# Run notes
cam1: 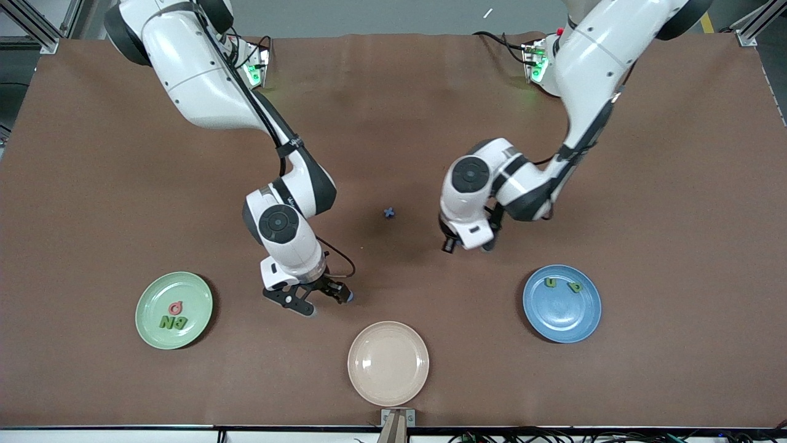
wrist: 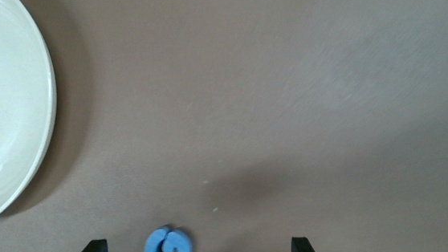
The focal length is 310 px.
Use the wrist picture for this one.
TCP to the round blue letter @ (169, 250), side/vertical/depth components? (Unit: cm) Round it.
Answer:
left: 2 cm; down: 3 cm; forward: 5 cm
